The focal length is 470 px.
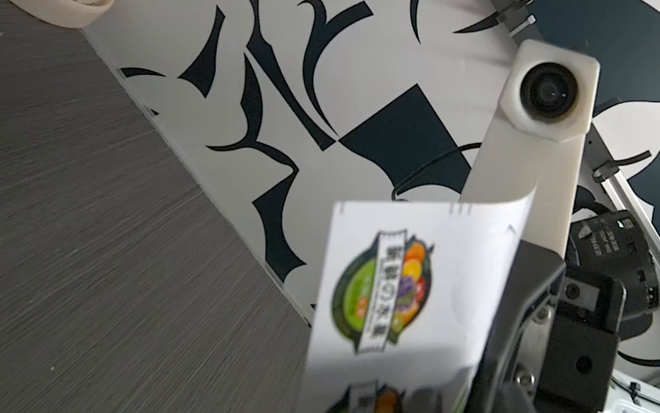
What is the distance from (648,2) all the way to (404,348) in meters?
0.587

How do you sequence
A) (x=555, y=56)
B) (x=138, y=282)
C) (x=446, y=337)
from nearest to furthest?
(x=446, y=337) < (x=555, y=56) < (x=138, y=282)

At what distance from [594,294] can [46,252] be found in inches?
18.23

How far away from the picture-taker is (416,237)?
8.3cm

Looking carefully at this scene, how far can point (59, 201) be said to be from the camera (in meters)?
0.525

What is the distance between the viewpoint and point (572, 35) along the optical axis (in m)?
0.518

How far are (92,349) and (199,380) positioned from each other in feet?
0.339

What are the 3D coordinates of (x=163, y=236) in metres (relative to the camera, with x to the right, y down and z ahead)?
(-0.170, 0.026, 0.597)

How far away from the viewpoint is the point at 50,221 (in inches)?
20.07

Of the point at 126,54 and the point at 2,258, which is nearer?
the point at 2,258

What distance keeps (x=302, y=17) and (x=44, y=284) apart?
0.379 m

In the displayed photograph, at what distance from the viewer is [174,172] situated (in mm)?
656

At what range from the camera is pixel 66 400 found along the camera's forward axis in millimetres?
451

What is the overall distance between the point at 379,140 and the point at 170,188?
25.7 centimetres

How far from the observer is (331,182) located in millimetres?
703

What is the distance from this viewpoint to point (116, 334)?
1.651ft

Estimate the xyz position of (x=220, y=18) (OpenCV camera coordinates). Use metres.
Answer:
(-0.137, -0.238, 0.670)

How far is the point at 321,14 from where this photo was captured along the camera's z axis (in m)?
0.624

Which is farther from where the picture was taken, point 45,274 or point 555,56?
point 45,274

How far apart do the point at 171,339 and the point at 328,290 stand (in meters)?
0.490

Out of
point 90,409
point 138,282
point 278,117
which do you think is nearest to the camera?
point 90,409

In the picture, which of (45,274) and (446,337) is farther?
(45,274)

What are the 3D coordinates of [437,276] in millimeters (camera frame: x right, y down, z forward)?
(20, 12, 86)
